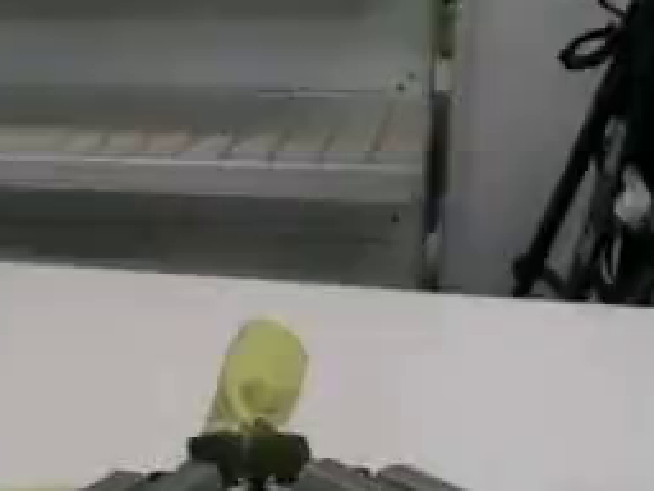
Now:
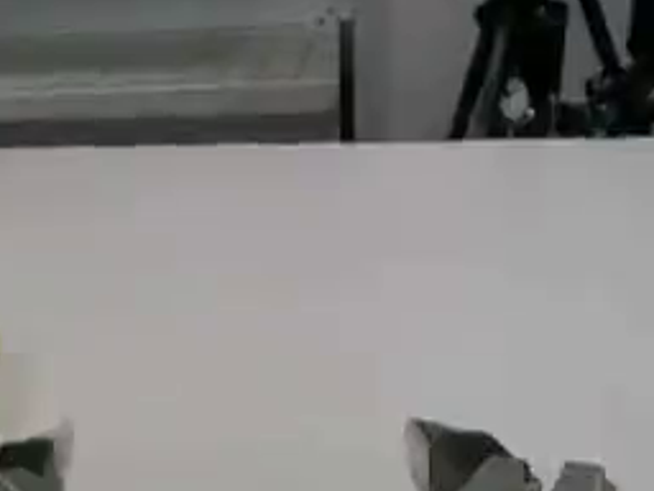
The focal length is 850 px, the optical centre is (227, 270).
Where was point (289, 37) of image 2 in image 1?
[365, 104]
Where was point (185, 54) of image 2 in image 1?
[245, 120]
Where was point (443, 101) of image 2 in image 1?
[535, 194]
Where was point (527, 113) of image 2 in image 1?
[651, 221]
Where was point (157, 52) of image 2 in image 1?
[214, 115]
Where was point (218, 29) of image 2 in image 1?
[284, 90]
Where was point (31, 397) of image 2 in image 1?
out of view
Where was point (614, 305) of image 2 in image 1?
out of view
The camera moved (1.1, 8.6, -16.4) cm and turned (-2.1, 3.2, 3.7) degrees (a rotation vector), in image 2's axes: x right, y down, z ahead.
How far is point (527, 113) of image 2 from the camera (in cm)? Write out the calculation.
Same point in image 1: (651, 221)
Lens distortion: small
Corrected for the turn = (651, 221) rotated by (2.1, -3.2, -3.7) degrees = (590, 166)
Disparity in x = 590 - 527 = 63 px
Pixels from centre = 590 - 227 = 363 px
Depth = (focal length * move right - pixels from centre * move ahead) / disparity = (850 * 1.1 - 363 * (-16.4)) / 63 = (935 - (-5953.2)) / 63 = 6888.2 / 63 = 109.3 cm
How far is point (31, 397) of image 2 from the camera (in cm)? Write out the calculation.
Same point in image 1: out of view, so can't triangulate
Estimated depth ≈ 36.7 cm
